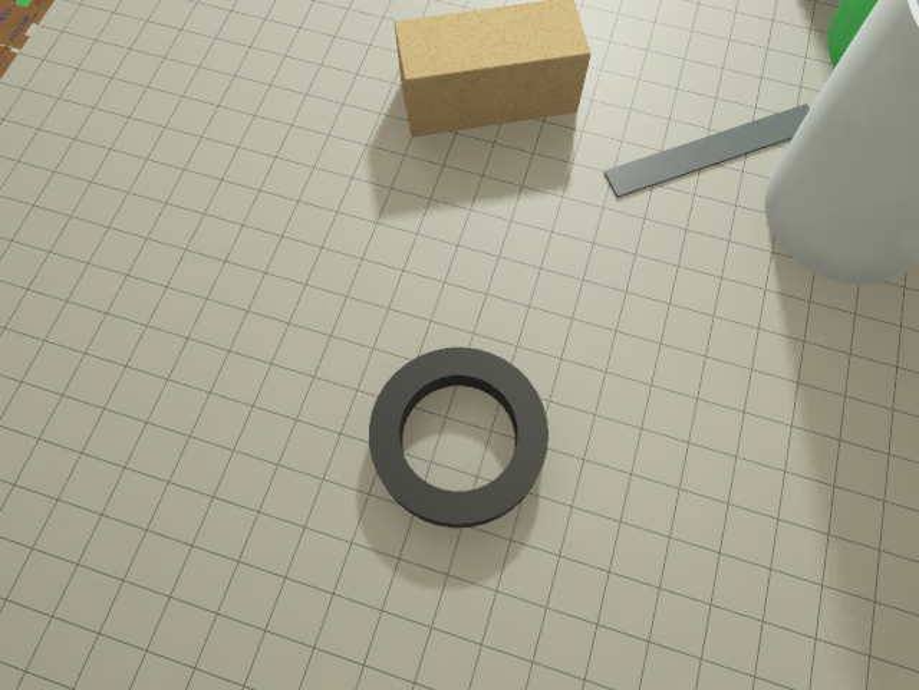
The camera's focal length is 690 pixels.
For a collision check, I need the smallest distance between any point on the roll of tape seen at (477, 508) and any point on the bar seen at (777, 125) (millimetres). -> 167 millimetres.
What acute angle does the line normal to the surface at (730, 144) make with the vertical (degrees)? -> 0 degrees.
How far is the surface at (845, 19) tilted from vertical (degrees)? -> 5 degrees.
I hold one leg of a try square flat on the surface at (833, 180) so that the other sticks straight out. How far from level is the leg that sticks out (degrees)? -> 3 degrees.
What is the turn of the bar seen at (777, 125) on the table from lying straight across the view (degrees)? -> 21 degrees.
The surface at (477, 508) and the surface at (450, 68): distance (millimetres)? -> 307 millimetres.
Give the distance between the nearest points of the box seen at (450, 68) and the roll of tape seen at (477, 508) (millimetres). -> 190 millimetres.
